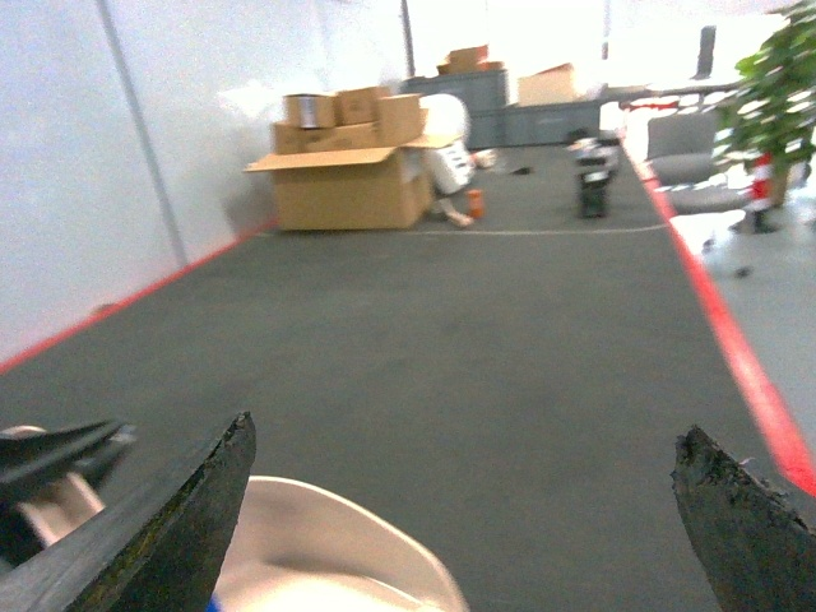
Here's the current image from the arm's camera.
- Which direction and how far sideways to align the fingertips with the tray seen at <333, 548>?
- Something like 61 mm to the left.
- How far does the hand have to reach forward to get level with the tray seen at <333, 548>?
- Looks like 110 mm.
